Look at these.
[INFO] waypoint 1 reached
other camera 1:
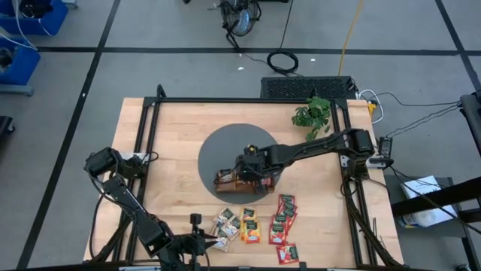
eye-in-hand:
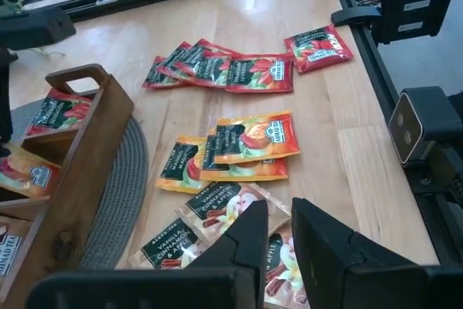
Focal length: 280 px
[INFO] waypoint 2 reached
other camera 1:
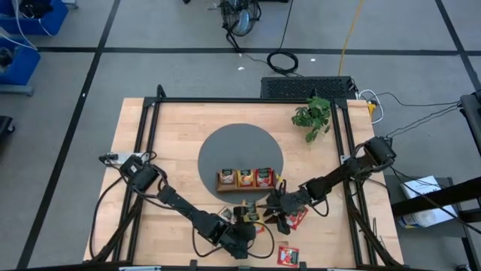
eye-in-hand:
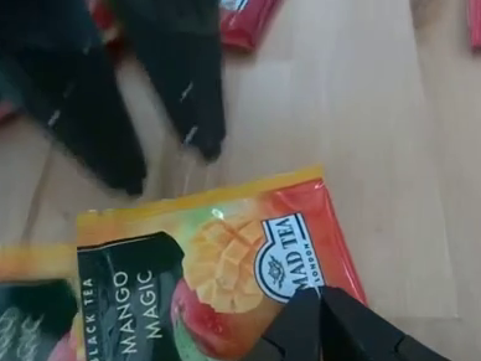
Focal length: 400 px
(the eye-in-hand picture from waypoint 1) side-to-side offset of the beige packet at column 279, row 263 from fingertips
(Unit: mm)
right by 9mm

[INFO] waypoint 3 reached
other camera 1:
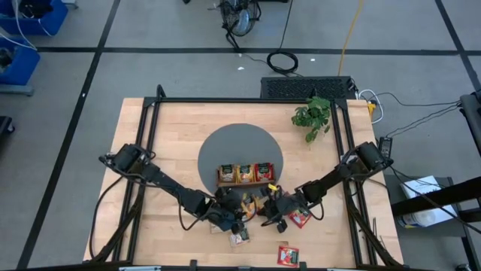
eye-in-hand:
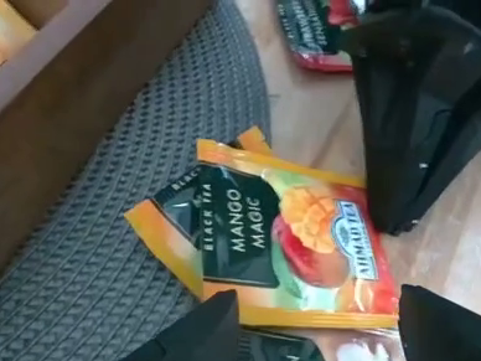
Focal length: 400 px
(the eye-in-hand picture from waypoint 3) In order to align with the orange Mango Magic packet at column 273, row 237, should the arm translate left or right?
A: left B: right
A: left

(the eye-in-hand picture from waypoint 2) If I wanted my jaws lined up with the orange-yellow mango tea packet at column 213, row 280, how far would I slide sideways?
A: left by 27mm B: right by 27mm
A: left by 27mm

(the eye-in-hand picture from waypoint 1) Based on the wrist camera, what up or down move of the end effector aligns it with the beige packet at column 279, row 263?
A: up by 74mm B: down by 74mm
B: down by 74mm

